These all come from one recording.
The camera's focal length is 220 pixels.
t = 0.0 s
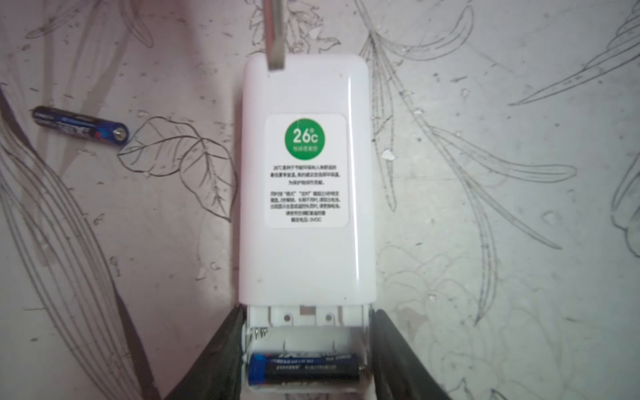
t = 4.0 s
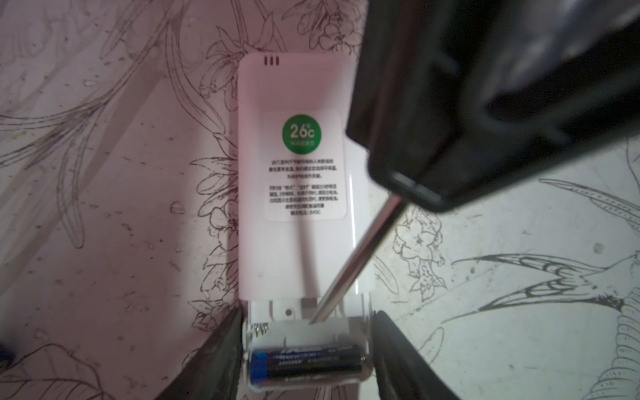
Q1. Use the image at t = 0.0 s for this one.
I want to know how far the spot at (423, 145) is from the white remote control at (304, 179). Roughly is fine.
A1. Looks like 61 mm.

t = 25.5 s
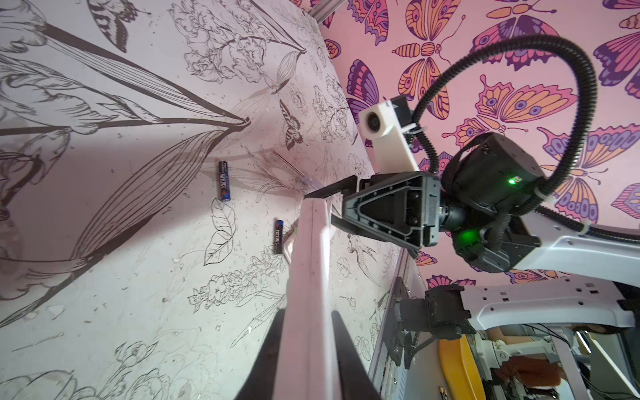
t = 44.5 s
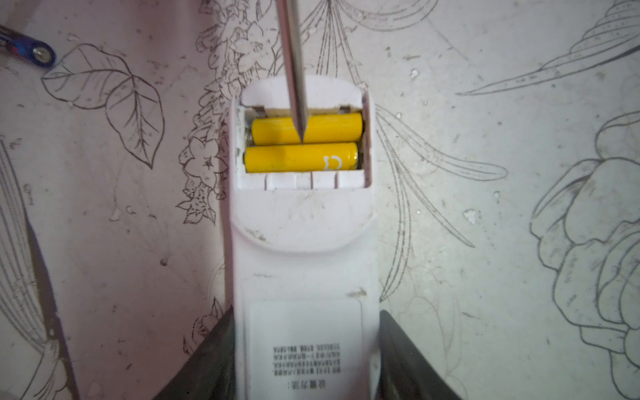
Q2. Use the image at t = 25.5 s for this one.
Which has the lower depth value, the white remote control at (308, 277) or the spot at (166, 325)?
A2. It looks like the white remote control at (308, 277) is nearer.

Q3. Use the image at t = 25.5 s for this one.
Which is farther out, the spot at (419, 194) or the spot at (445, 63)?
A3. It's the spot at (445, 63).

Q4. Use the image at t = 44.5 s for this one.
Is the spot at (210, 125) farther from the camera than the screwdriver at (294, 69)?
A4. Yes.

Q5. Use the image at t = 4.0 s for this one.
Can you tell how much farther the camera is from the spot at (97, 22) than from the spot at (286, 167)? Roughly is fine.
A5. Depth difference is 20 mm.

